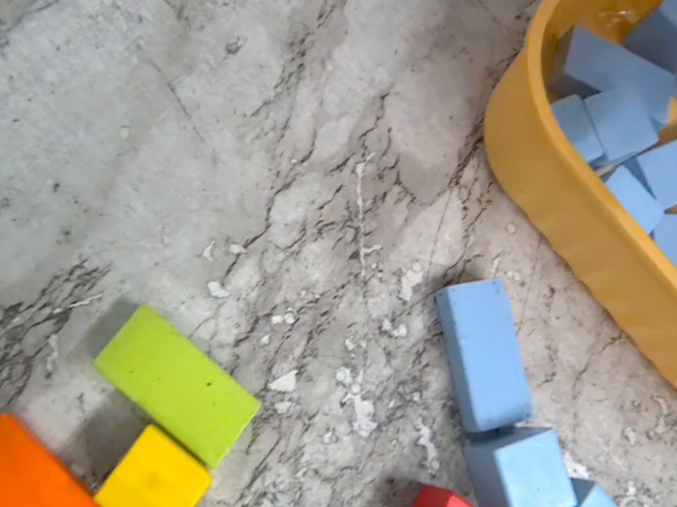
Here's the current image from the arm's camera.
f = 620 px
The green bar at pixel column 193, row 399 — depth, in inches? 9.1in
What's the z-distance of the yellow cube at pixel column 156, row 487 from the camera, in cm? 20.9cm
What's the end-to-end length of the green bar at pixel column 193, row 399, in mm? 58mm
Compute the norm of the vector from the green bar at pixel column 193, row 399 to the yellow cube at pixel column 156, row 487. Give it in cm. 3.3cm
